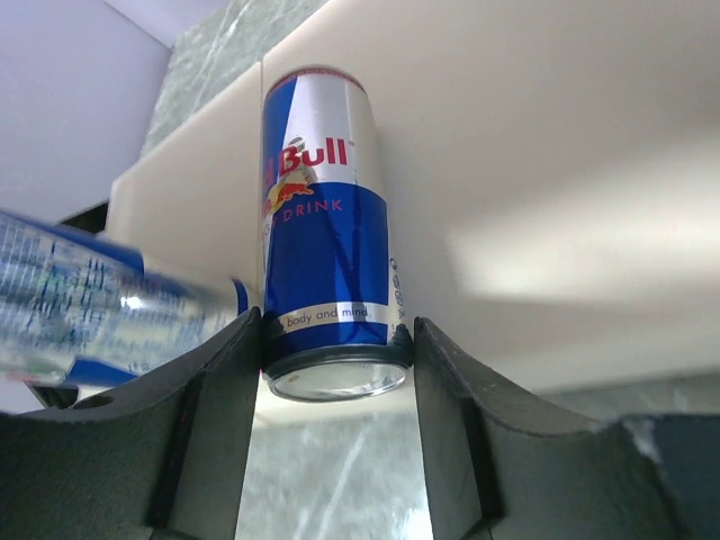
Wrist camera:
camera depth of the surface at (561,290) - 14.1 centimeters.
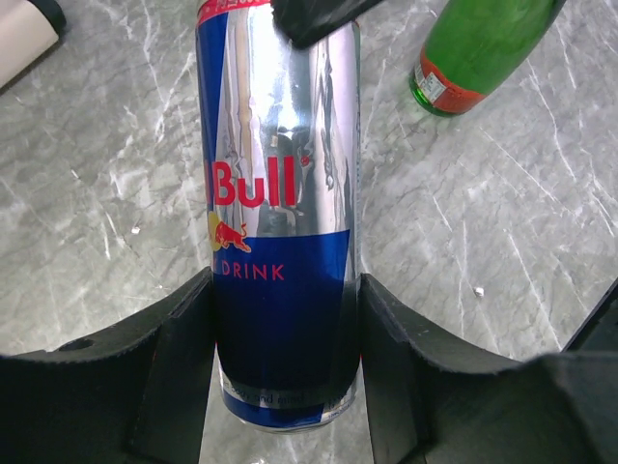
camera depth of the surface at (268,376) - 11.5 centimeters.
